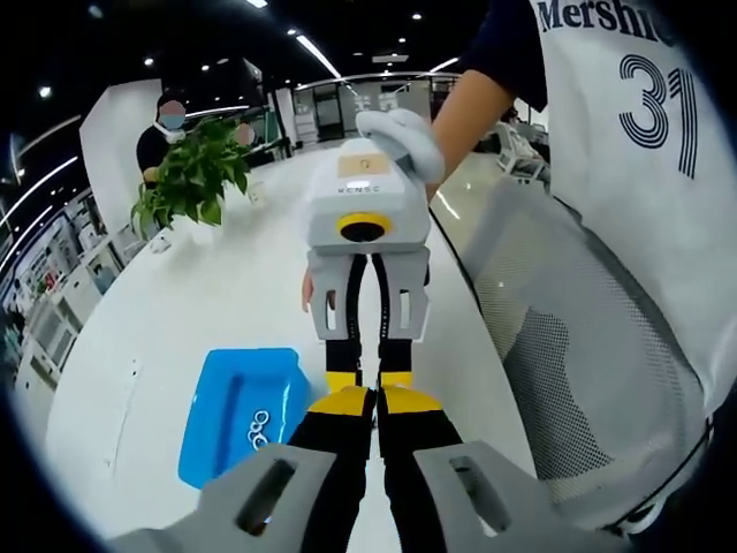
Prompt: Tell me how far into the scene the potted plant at pixel (x=194, y=176) sits, measured from the camera. Use centimeters.
Response: 41.0 centimetres

Prompt: Say how far the potted plant at pixel (x=194, y=176) is from the spot at (x=526, y=310). Use centimeters.
Response: 68.5 centimetres

Prompt: For this image, determine the depth of the spot at (x=219, y=361). Use centimeters.
Response: 23.8 centimetres

Prompt: What's the depth of the spot at (x=385, y=228) in this frame in centimeters?
Response: 12.2 centimetres

